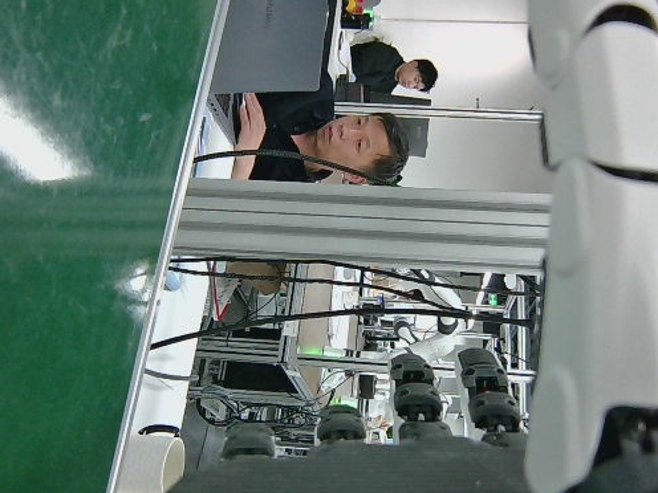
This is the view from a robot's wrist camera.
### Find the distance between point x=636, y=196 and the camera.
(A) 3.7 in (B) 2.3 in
A

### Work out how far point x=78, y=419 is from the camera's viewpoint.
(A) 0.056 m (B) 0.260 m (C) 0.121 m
B

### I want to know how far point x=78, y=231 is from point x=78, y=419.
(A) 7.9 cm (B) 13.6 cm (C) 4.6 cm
A

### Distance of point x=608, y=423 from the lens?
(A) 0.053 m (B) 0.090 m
B

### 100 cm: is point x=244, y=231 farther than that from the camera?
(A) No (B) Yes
A

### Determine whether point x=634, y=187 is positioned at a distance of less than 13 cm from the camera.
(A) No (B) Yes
B

